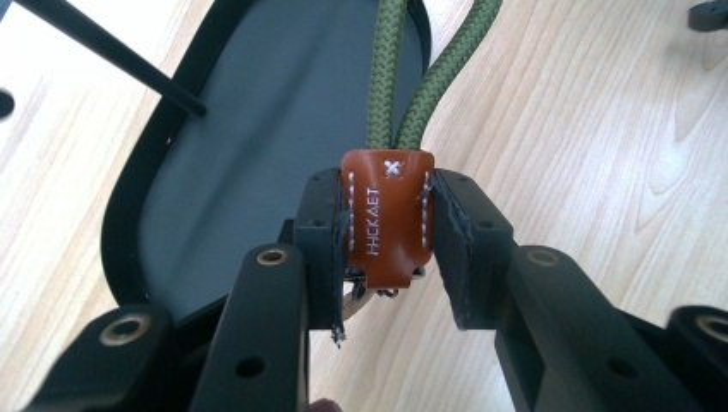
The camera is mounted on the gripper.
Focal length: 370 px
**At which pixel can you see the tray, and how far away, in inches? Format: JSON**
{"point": [258, 129], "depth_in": 10.8}

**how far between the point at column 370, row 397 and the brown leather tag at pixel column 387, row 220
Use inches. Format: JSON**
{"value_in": 8.5}

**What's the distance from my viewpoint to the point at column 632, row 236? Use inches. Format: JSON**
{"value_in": 10.5}

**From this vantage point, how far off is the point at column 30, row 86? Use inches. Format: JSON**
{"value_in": 10.9}

